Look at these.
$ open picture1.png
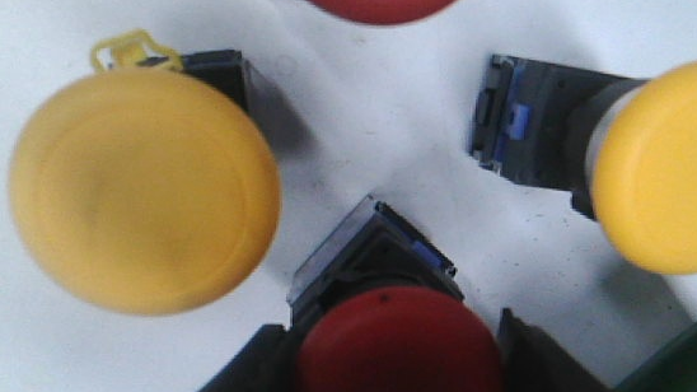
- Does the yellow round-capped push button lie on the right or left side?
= left
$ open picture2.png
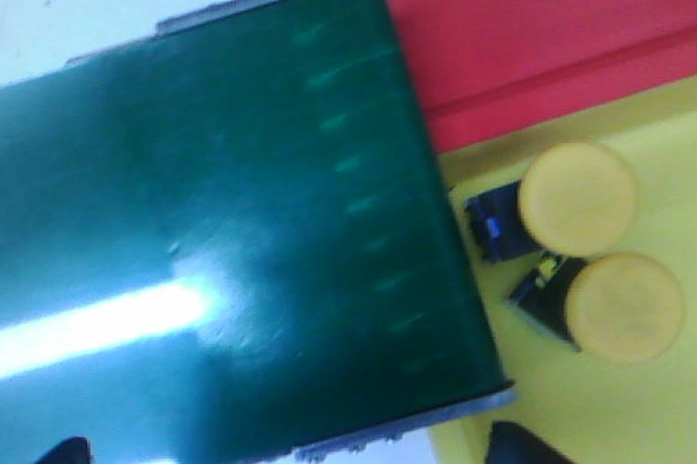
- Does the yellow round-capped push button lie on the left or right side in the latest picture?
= right
